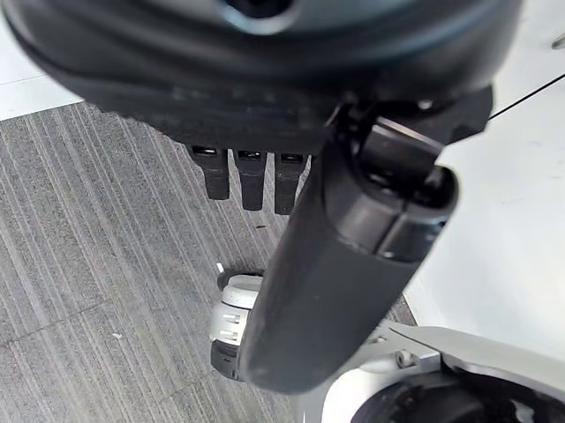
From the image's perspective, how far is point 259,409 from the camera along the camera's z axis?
58.8cm

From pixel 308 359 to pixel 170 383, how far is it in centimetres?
62.8

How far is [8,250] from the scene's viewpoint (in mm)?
527

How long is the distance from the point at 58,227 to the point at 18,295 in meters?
0.15

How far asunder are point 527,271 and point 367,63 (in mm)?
543

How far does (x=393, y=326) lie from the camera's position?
18.0 centimetres

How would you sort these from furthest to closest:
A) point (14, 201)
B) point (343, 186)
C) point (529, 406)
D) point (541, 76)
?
1. point (14, 201)
2. point (541, 76)
3. point (529, 406)
4. point (343, 186)

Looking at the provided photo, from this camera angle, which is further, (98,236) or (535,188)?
(98,236)

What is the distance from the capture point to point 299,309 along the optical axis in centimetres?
6.4

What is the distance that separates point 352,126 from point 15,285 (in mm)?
747

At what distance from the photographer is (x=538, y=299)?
43.0 centimetres

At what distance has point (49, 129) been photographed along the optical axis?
58.2cm

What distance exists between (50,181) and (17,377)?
15.43 inches

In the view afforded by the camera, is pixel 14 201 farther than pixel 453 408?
Yes

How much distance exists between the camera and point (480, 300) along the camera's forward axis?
0.54 m

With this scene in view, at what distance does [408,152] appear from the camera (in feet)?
0.17

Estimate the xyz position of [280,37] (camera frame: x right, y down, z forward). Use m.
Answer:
(-0.002, -0.028, 0.040)

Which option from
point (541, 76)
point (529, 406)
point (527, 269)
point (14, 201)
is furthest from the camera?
point (14, 201)

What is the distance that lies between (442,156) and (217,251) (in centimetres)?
50.9

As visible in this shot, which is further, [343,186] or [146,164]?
[146,164]

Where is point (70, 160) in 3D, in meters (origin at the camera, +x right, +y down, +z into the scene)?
(-0.492, -0.133, 0.585)

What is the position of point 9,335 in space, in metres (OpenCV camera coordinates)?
(-0.550, 0.220, 0.503)

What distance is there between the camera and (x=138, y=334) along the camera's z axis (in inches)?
22.37
